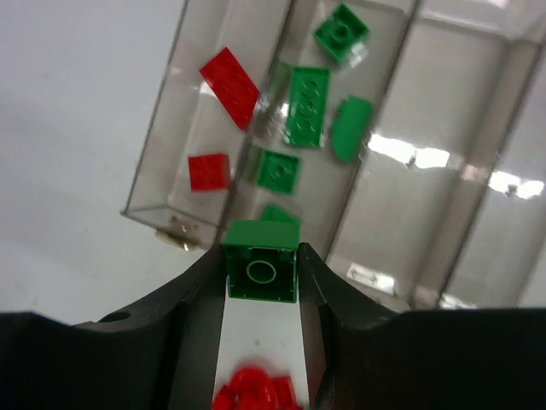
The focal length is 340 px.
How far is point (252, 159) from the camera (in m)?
0.302
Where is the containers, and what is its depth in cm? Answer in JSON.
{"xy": [465, 171], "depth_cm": 26.8}
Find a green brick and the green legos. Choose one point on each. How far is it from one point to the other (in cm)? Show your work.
Green brick: pixel (260, 266), depth ≈ 14.3 cm
Green legos: pixel (304, 104), depth ≈ 27.8 cm
Offset across the image ≈ 11.4 cm
Depth offset = 27.8 - 14.3 = 13.5 cm
Distance = sqrt(offset across the image^2 + depth offset^2) = sqrt(11.4^2 + 13.5^2) = 17.7 cm
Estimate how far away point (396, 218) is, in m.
0.281
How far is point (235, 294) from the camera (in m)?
0.147
